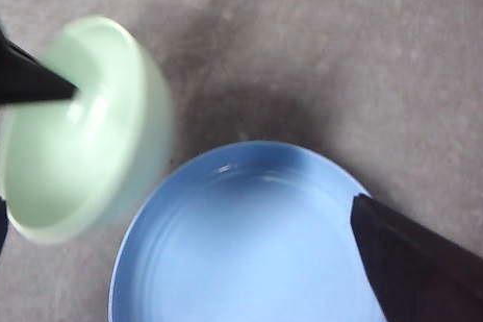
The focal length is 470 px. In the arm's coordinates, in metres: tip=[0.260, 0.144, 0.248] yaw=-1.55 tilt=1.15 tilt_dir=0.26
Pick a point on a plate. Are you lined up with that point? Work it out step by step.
Plate: at (255, 256)
Where the gripper would land if it went straight down: below the image
Gap right in the image ~ -0.049 m
Gap up in the image ~ 0.075 m
Image right, in the arm's axes = (cos(yaw), sin(yaw)) = (cos(-1.55), sin(-1.55)) = (0.021, -1.000)
Image up, in the arm's axes = (-sin(yaw), cos(yaw)) = (1.000, 0.021)
Move = gap right * image right + gap up * image up = -0.049 * (0.021, -1.000) + 0.075 * (1.000, 0.021) = (0.074, 0.051) m
Goal = tip + move = (0.260, 0.144) + (0.074, 0.051) = (0.334, 0.195) m
Distance to move = sqrt(0.074**2 + 0.051**2) = 0.090 m
Lined up (within 0.02 m)? 0.090 >= 0.02, so no
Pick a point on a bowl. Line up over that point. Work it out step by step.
Bowl: at (81, 137)
Where the gripper would land if it went straight down: below the image
Gap right in the image ~ -0.155 m
Gap up in the image ~ 0.161 m
Image right, in the arm's axes = (cos(yaw), sin(yaw)) = (cos(-1.55), sin(-1.55)) = (0.021, -1.000)
Image up, in the arm's axes = (-sin(yaw), cos(yaw)) = (1.000, 0.021)
Move = gap right * image right + gap up * image up = -0.155 * (0.021, -1.000) + 0.161 * (1.000, 0.021) = (0.158, 0.158) m
Goal = tip + move = (0.260, 0.144) + (0.158, 0.158) = (0.418, 0.302) m
Distance to move = sqrt(0.158**2 + 0.158**2) = 0.223 m
Already lined up (within 0.02 m)? 0.223 >= 0.02, so no
